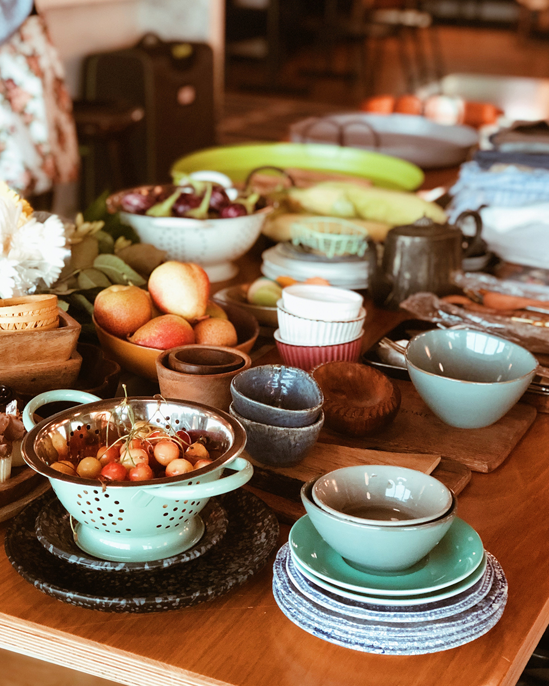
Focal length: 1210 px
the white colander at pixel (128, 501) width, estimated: 213 mm.
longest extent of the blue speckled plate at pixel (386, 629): 193 mm.
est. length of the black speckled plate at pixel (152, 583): 240 mm.
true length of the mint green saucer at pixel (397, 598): 163 mm.
